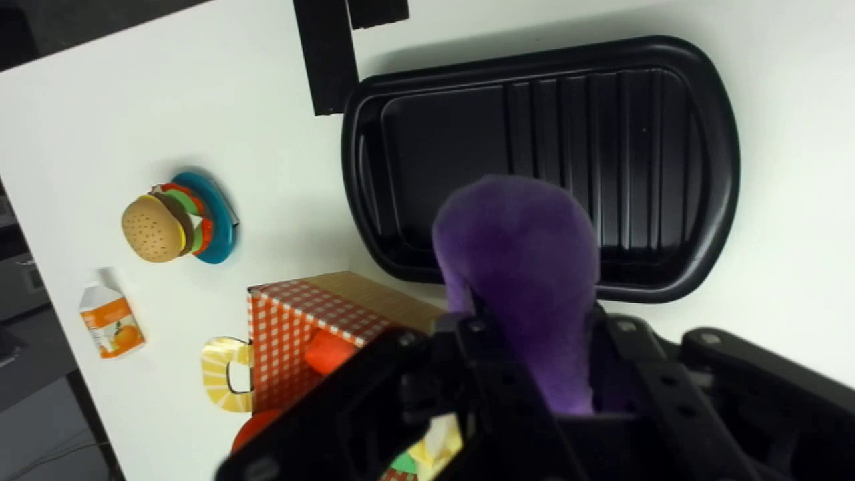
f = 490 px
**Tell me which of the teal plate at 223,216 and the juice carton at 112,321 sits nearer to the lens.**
the teal plate

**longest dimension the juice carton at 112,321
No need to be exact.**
around 98mm

